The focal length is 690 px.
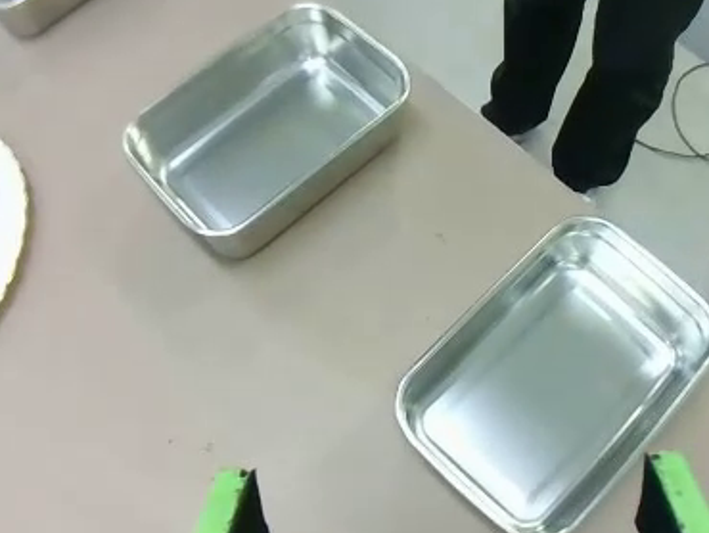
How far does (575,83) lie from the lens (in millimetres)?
1653

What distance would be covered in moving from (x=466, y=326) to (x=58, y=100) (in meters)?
0.400

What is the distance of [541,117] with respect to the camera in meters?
1.475

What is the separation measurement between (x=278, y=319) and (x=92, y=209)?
0.575 ft

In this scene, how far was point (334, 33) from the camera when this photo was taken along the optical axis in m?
0.506

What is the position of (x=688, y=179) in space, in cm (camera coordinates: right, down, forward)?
(78.9, -21.3, 150.1)

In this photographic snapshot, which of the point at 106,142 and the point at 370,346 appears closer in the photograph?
the point at 370,346

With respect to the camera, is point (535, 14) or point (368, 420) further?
point (535, 14)

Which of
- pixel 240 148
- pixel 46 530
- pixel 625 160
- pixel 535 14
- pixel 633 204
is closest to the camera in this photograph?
pixel 46 530

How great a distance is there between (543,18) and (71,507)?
3.405ft

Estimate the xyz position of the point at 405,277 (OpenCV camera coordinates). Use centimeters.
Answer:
(3.4, 0.7, 46.6)

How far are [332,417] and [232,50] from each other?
272mm

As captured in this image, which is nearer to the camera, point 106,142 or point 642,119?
point 106,142

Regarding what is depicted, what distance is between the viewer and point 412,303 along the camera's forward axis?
45.8 centimetres

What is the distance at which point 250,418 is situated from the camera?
1.421 ft

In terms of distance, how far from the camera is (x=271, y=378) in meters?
0.443

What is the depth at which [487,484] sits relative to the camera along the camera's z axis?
40.7 centimetres

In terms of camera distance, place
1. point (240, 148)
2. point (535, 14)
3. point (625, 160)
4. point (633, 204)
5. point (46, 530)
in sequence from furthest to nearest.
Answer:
1. point (633, 204)
2. point (625, 160)
3. point (535, 14)
4. point (240, 148)
5. point (46, 530)

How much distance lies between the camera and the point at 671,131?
155.8 cm

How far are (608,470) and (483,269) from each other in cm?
16.0

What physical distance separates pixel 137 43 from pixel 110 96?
0.198ft

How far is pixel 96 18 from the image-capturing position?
0.591 metres

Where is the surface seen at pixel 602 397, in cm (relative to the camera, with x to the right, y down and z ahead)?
(16.0, 8.5, 42.3)
